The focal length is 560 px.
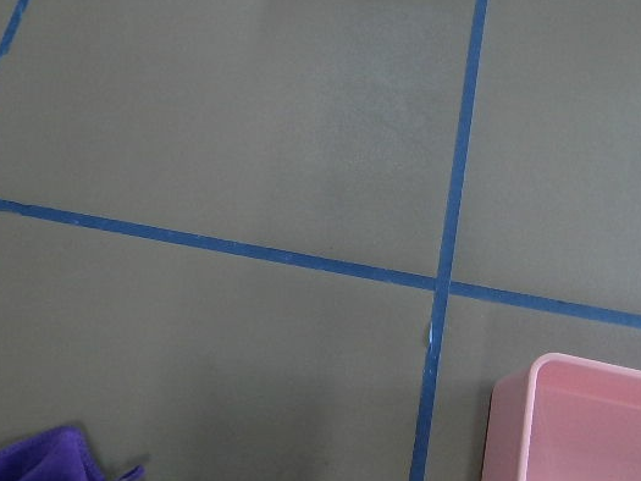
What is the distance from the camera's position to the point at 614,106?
0.470 m

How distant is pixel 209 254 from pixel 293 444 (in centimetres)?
15.4

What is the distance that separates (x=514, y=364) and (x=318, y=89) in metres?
0.269

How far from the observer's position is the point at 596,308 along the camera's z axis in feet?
1.399

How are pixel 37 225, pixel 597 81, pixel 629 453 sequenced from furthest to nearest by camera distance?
1. pixel 597 81
2. pixel 37 225
3. pixel 629 453

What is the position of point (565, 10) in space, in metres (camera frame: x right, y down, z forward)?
(0.217, -0.203, 0.495)

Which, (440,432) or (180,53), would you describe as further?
(180,53)

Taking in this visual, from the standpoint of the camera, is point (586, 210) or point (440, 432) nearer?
point (440, 432)

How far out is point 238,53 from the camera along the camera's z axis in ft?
1.595

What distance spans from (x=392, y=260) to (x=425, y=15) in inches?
8.86

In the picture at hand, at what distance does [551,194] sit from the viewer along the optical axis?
45.0cm

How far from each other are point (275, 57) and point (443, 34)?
0.148 meters

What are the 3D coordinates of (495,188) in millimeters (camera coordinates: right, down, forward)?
(140, -42, 452)

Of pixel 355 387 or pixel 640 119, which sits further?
pixel 640 119

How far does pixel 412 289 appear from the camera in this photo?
43.1cm

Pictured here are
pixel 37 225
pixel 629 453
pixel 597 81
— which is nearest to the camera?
pixel 629 453

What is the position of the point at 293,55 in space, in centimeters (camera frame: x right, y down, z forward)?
(-2.3, -16.0, 48.5)

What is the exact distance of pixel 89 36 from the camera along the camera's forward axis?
49.2 centimetres

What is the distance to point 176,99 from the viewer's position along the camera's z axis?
0.475m

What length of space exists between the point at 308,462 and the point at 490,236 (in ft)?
0.710

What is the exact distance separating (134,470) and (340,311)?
7.12 inches

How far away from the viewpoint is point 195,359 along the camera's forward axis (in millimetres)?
419

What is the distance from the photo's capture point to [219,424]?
40.8cm
